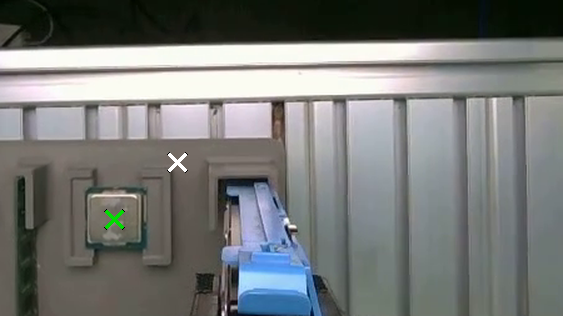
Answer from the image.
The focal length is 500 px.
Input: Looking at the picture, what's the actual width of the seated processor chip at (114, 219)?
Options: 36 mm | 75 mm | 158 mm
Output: 36 mm
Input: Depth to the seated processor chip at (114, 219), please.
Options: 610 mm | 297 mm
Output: 297 mm
